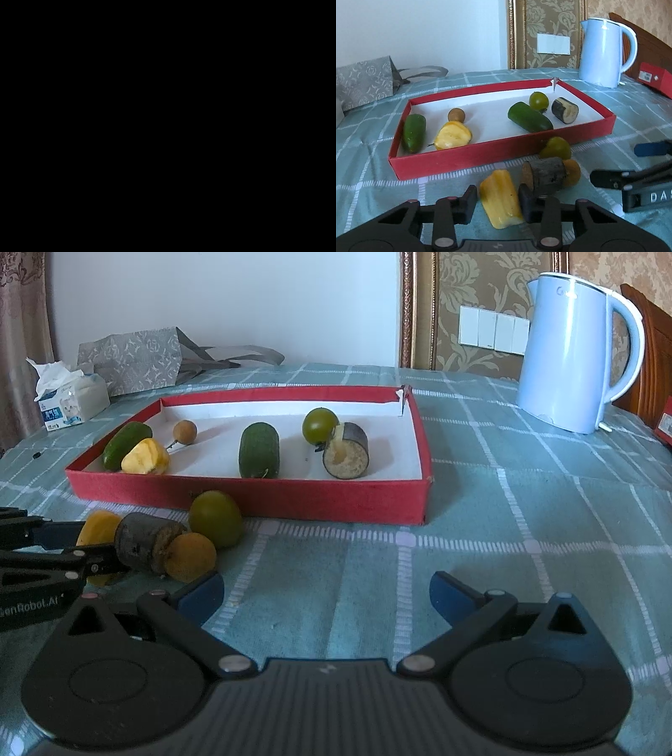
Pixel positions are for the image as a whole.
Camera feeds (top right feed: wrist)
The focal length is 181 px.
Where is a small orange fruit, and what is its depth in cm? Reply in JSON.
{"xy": [571, 172], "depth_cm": 16.4}
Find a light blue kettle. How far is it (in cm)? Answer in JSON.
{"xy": [605, 53], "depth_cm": 44.8}
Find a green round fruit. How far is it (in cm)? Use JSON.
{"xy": [556, 148], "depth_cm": 18.5}
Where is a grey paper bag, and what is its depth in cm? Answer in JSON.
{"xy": [357, 82], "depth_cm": 36.8}
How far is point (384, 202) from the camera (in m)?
0.158
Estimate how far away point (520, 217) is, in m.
0.121
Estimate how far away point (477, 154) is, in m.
0.193
